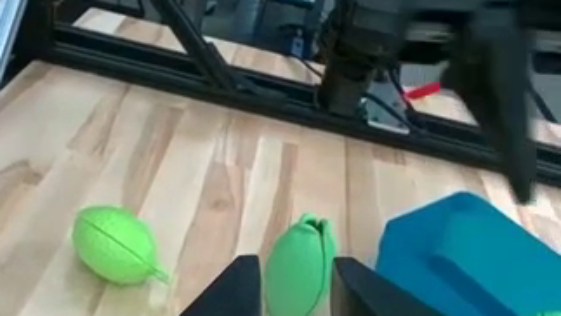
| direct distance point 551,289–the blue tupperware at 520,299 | 29 mm |
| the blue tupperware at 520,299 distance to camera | 479 mm |
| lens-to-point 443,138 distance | 693 mm |
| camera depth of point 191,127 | 610 mm |
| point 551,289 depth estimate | 459 mm |
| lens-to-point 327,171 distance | 605 mm |
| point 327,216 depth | 538 mm |
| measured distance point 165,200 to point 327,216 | 152 mm |
